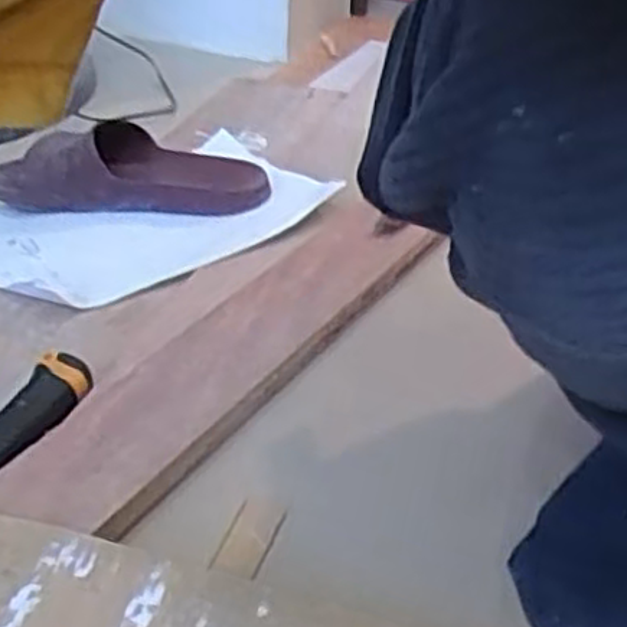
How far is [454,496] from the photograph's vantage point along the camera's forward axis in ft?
1.741

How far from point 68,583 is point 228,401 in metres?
0.153

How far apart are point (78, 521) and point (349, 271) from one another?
11.28 inches

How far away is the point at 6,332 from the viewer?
26.39 inches

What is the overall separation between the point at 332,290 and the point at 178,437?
0.178 meters

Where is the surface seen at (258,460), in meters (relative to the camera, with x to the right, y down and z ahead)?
(-0.031, 0.082, 0.549)

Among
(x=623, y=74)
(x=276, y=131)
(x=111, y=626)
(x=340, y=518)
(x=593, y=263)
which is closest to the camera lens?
(x=623, y=74)

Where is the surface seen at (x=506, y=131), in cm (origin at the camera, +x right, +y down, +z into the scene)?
(4.3, -4.0, 21.4)

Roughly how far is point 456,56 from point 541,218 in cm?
4.3

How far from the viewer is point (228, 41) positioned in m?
1.189

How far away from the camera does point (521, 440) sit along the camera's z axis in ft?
1.887

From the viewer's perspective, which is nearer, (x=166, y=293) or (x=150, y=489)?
(x=150, y=489)

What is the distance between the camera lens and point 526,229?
0.742ft

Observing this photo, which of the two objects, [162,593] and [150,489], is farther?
[150,489]

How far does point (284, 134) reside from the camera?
1.008 m

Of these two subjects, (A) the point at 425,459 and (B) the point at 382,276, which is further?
(B) the point at 382,276

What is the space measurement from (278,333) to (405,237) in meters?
0.164

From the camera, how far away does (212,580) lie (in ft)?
1.532

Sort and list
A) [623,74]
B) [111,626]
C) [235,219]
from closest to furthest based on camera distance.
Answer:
[623,74]
[111,626]
[235,219]

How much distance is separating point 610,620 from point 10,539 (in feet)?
0.916

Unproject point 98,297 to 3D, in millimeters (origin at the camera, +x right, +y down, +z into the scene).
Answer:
(-157, -12, 714)

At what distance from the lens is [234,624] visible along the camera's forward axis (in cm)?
44.3

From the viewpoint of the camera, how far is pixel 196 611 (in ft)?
1.465
